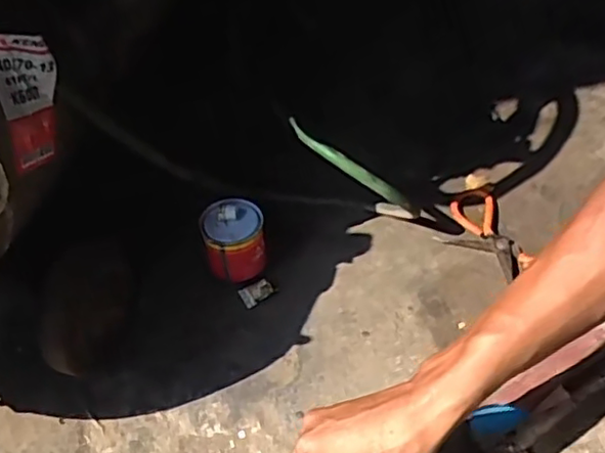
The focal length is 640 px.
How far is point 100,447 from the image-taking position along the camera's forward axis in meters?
0.621

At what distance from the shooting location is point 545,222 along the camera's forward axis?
0.821m

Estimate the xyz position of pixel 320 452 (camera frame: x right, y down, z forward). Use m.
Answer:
(0.013, 0.161, 0.440)

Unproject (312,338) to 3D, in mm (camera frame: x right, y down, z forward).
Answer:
(10, 122, 676)

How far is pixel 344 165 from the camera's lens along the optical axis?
2.254 feet

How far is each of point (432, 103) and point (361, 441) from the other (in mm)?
1128

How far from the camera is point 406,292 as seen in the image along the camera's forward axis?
733 mm

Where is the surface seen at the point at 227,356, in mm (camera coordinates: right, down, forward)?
(-81, 141, 670)

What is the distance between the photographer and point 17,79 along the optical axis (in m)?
0.523

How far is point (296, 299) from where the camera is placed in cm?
73.0

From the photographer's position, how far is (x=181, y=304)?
715 millimetres

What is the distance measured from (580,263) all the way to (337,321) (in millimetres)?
308

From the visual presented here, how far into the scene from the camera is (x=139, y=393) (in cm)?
65.0

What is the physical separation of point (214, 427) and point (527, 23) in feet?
3.846

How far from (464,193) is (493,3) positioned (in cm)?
75.0

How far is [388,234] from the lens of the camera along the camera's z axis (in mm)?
817
